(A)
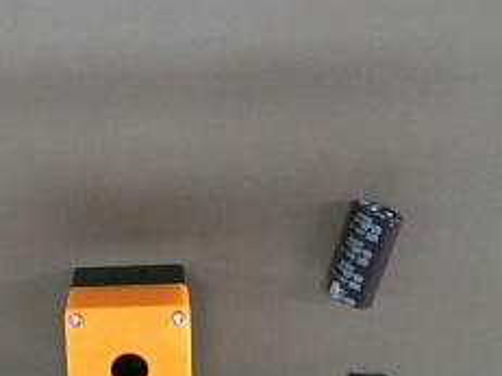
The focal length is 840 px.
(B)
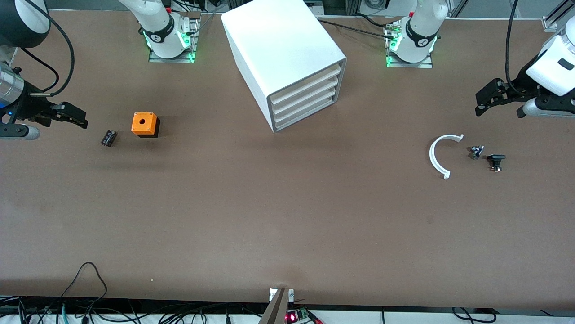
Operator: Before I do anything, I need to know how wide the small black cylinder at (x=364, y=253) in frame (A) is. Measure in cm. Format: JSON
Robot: {"value_cm": 3.3}
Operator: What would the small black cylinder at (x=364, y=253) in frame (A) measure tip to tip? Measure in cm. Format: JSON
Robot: {"value_cm": 6.6}
